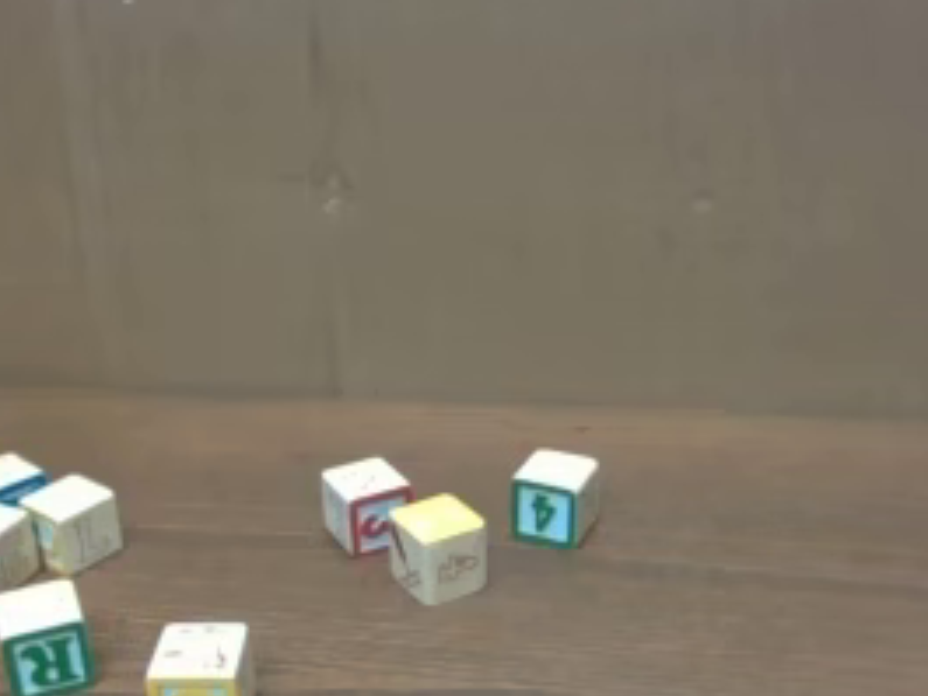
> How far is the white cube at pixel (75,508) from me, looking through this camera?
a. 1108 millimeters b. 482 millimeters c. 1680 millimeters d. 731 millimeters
b
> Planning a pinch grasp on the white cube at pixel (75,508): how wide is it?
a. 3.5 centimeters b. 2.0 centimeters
a
